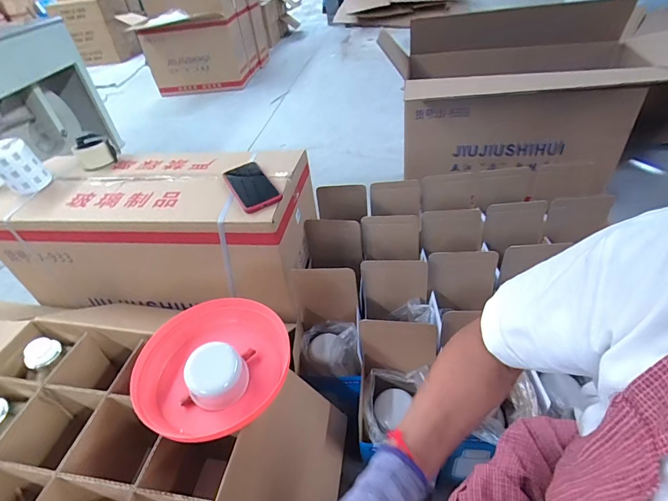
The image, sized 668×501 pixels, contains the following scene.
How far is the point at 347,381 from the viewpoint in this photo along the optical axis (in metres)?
0.762

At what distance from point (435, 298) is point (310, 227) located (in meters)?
0.330

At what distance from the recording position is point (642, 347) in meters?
0.216

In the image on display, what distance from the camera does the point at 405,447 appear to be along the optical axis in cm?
30.4

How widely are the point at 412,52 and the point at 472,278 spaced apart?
44.38 inches

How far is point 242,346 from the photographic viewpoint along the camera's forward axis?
64.1cm

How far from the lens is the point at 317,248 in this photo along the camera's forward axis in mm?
922

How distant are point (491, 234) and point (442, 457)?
69.9cm

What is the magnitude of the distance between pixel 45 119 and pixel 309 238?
1.747 meters

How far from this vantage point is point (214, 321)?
645mm

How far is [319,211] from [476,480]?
0.739m

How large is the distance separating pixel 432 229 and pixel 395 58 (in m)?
0.659

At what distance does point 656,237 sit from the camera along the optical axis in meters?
0.217

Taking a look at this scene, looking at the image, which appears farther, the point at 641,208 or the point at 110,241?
the point at 641,208

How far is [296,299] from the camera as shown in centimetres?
82.0

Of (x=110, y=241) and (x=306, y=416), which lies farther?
(x=110, y=241)

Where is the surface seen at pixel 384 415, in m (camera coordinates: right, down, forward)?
(0.092, 0.297, 0.682)

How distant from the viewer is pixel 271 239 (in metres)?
0.723

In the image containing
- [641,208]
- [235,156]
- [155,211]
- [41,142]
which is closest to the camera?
[155,211]

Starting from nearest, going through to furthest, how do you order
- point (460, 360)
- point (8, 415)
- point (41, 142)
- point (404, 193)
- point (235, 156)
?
1. point (460, 360)
2. point (8, 415)
3. point (235, 156)
4. point (404, 193)
5. point (41, 142)

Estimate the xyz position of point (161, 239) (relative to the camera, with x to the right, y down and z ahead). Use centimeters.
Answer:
(-35.3, -2.2, 77.5)

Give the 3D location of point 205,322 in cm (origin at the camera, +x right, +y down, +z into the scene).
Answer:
(-21.7, 12.2, 63.9)

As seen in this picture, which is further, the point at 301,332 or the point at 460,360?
the point at 301,332
